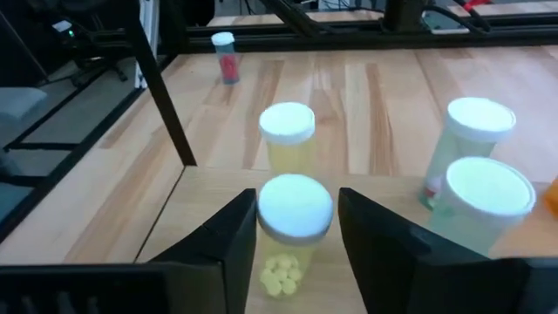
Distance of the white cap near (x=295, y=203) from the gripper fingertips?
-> 0.009 meters.
